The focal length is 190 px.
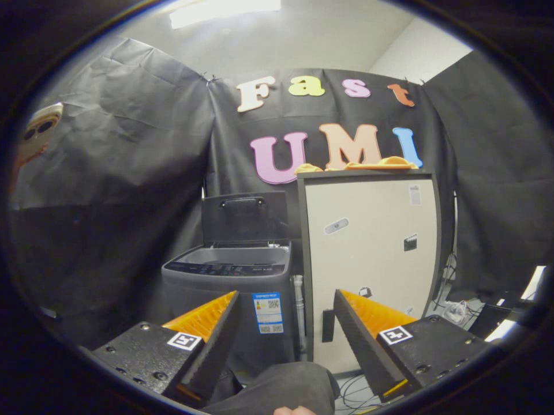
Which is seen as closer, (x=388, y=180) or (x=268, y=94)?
(x=388, y=180)

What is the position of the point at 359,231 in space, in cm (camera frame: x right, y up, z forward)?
(17.6, -6.0, 37.6)

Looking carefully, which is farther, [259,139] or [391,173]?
[259,139]

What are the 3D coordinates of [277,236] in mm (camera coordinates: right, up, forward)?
(0, -124, 698)

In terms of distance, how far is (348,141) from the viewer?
2.815 ft

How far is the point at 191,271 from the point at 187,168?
0.556 metres

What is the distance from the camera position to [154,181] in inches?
23.24

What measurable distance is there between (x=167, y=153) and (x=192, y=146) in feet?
0.571

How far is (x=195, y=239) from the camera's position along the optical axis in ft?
2.651

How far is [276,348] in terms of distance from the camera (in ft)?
1.226

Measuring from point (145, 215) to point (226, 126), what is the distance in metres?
0.707

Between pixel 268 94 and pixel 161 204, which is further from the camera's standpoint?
pixel 268 94

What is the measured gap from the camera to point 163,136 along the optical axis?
615 mm

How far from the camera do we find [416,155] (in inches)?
32.28

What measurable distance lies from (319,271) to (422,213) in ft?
0.976

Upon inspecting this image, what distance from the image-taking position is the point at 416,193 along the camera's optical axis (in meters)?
0.362

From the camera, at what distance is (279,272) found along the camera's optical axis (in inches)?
16.05
